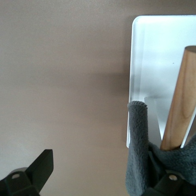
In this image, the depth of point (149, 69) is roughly 22 cm.
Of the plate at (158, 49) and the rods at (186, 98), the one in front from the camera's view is the rods.
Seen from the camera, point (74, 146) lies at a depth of 38 cm.
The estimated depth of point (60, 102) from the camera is 31 cm.
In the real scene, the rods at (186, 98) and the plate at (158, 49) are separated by 13 cm, point to point.
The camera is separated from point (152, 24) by 19 cm.
